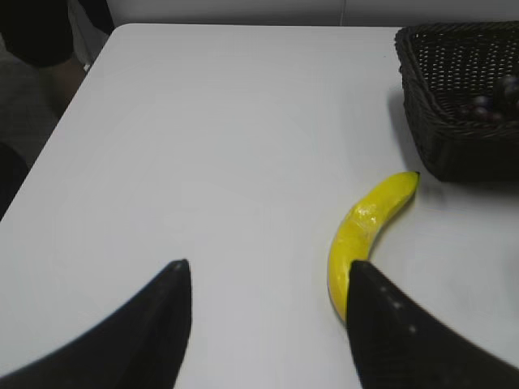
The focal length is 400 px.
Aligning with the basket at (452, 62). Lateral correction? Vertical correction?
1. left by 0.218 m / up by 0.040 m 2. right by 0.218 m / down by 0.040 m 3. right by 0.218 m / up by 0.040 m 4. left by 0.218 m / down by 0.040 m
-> 3
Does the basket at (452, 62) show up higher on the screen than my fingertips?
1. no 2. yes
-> 2
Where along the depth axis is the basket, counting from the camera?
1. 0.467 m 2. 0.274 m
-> 1
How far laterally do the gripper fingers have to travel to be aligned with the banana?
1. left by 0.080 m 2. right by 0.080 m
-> 2
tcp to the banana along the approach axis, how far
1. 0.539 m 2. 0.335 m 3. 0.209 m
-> 3
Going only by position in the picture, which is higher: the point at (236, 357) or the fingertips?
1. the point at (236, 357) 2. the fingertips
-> 2
